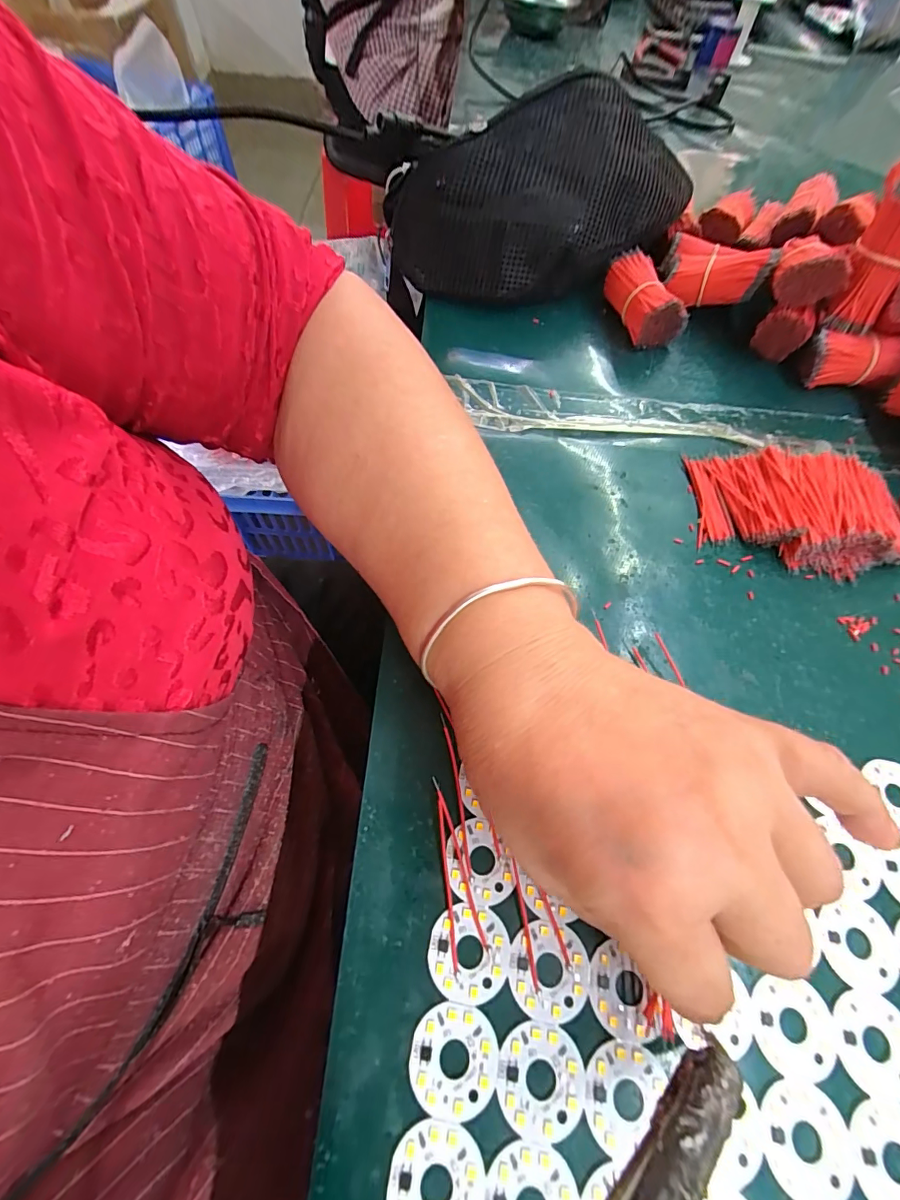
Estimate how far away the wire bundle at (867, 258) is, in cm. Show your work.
Endpoints: (899, 163), (828, 328)
True span ≈ 11.6 cm
Span in the image = √((899 - 828)² + (328 - 163)²) = 180 px
Focal length ≈ 450 px
Distance = focal length · true span / span in the image = 450 · 11.6 / 180 = 29.0 cm
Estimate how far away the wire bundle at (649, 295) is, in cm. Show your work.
Endpoints: (615, 259), (669, 343)
True span ≈ 7.5 cm
Span in the image = √((669 - 615)² + (343 - 259)²) = 100 px
Distance = focal length · true span / span in the image = 450 · 7.5 / 100 = 33.8 cm
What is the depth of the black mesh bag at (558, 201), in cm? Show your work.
Endpoints: (403, 277), (653, 130)
True span ≈ 22.3 cm
Span in the image = √((653 - 403)² + (277 - 130)²) = 290 px
Distance = focal length · true span / span in the image = 450 · 22.3 / 290 = 34.6 cm
